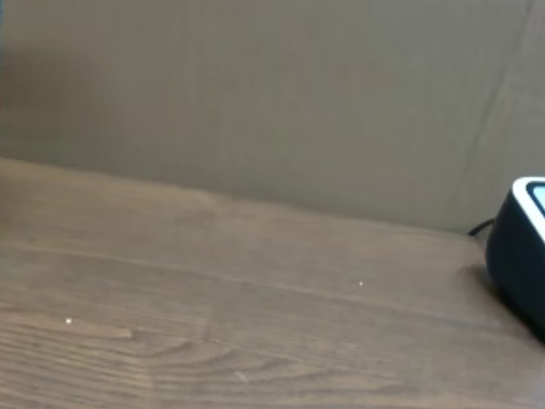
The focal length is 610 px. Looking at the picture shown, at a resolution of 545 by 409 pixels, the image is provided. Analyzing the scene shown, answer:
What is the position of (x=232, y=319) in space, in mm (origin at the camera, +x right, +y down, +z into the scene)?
(-29, 81, 431)

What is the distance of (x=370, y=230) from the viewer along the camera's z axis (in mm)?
614

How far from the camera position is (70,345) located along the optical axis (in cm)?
36.8

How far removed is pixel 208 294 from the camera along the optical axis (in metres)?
0.456

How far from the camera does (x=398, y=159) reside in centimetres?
62.4

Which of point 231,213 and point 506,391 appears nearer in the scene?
point 506,391

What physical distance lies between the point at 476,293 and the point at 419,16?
0.241 m

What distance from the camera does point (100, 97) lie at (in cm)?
61.3

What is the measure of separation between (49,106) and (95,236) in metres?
0.193

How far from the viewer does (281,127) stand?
0.618 metres

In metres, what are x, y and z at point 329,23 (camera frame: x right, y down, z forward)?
(0.046, -0.160, 0.579)

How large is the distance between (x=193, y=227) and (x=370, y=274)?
0.516 feet

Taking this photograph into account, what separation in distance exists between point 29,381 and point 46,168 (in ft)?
1.077

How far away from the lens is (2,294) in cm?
40.0

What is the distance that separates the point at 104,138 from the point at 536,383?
0.441 m

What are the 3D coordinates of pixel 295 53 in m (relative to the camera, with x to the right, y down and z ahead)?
(0.017, -0.137, 0.590)

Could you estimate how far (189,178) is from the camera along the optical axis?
0.642 metres

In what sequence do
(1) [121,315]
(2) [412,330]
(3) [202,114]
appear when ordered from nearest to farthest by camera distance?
(1) [121,315]
(2) [412,330]
(3) [202,114]

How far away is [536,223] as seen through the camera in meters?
0.492

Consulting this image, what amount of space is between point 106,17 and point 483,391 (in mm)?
452

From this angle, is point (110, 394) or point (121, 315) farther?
point (121, 315)

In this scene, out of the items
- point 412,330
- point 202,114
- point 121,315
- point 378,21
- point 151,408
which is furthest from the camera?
point 202,114
